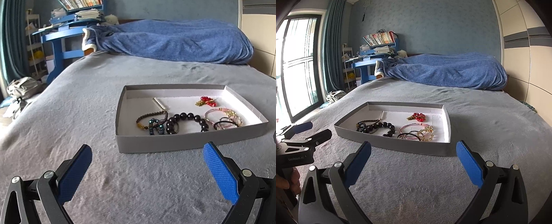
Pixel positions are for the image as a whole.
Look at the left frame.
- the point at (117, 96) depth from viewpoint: 15 in
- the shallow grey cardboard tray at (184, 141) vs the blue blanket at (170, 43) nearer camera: the shallow grey cardboard tray
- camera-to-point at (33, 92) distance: 45 in
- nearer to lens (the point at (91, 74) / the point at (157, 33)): the point at (91, 74)
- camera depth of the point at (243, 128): 7 in
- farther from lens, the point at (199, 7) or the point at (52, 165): the point at (199, 7)
